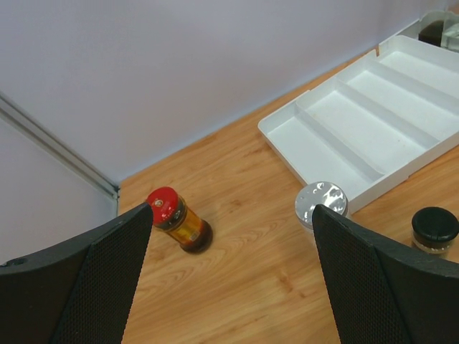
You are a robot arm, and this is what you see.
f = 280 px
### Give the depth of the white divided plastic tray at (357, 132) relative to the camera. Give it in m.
about 0.520 m

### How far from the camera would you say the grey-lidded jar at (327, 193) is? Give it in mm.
about 309 mm

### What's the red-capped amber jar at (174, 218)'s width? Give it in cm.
about 5.2 cm

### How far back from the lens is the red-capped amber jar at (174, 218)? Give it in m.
about 0.430 m

